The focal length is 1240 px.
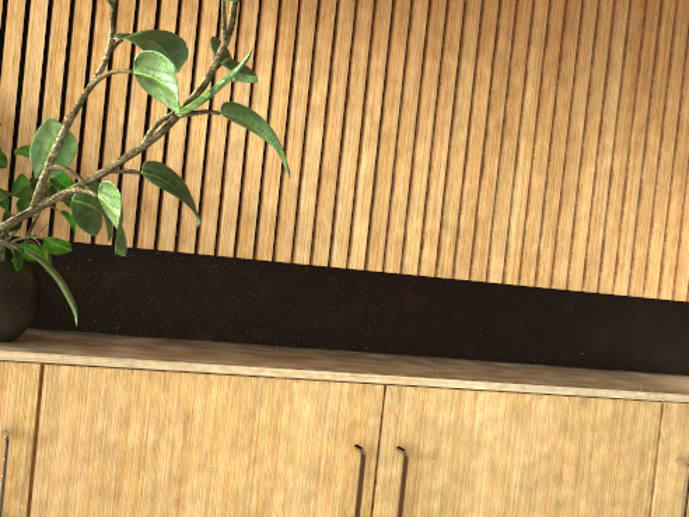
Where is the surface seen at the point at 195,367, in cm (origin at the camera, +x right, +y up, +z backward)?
(-53, -39, -446)

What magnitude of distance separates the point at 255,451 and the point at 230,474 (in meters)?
0.12

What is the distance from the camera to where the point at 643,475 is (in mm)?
5028

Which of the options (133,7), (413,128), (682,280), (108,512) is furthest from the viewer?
(682,280)

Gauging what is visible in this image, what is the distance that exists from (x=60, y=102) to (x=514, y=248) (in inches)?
78.7

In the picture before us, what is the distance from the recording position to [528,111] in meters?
5.45

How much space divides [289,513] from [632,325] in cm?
213

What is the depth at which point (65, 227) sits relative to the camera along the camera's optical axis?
4.92 m

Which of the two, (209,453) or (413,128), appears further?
(413,128)

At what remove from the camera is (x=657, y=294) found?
5.73 metres

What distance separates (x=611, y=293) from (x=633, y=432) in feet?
2.72

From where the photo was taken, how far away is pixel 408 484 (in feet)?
15.5

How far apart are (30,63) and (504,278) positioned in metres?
2.16

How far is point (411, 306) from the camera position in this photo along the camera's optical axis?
5554mm

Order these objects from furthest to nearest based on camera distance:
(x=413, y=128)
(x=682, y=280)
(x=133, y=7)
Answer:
(x=682, y=280) → (x=413, y=128) → (x=133, y=7)

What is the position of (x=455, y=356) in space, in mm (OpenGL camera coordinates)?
(507, -447, -5628)

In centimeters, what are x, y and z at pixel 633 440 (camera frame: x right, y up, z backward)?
(119, -75, -501)

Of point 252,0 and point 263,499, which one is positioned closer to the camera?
point 263,499

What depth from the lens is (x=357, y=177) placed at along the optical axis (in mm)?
5274

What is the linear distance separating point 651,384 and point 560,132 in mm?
1190

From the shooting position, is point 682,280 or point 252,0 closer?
point 252,0

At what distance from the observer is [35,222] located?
181 inches

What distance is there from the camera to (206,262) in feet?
17.3
